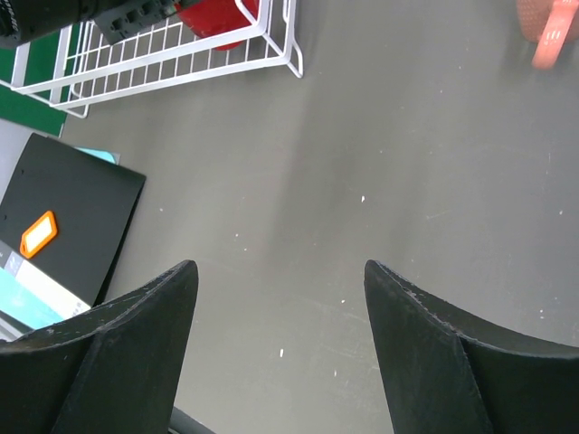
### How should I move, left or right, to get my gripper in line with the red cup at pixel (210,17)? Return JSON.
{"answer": "left"}

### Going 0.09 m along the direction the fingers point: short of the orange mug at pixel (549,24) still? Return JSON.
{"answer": true}

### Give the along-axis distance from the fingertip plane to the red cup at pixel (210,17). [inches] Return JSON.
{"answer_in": 13.2}

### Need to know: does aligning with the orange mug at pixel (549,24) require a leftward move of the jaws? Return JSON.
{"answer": false}

